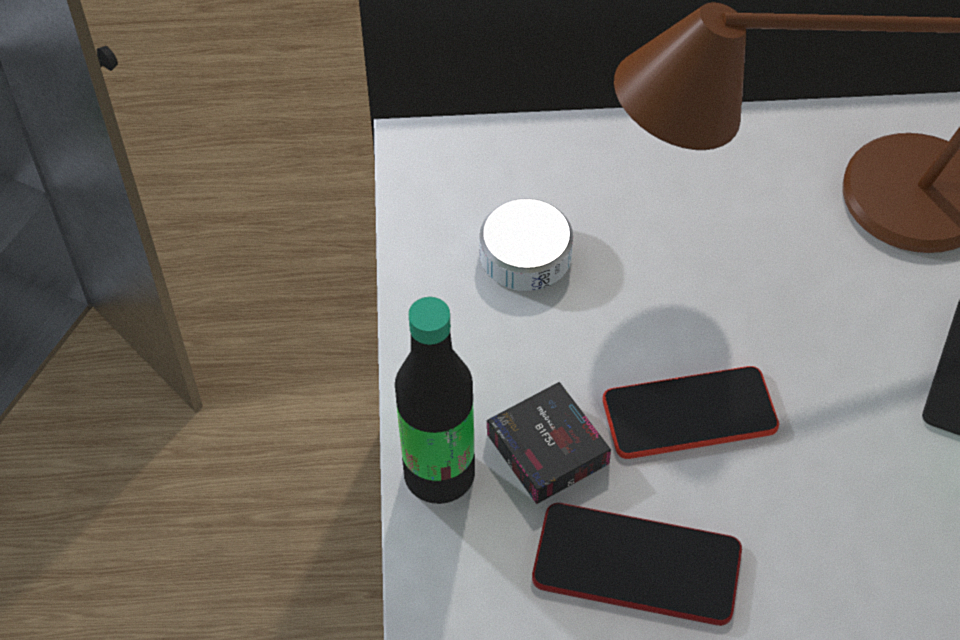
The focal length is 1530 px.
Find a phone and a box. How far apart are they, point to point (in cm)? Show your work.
Phone: at (689, 412), depth ≈ 130.1 cm
Box: at (548, 442), depth ≈ 126.5 cm
Difference across the image ≈ 12.4 cm
Depth difference = 130.1 - 126.5 = 3.6 cm
Straight-line distance = √(difference across the image² + depth difference²) = √(12.4² + 3.6²) = 12.9 cm
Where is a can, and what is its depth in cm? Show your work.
Position in the image: (526, 244)
Edge pixels: (480, 245), (572, 245)
Size in the image = 572 - 480 = 92 px
Real size ≈ 8.3 cm
Distance from the camera = focal length × real size / size in the image = 1530 × 8.3 / 92 = 138.0 cm
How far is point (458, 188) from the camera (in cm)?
145.6
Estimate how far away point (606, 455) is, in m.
1.26
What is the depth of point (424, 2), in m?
1.53
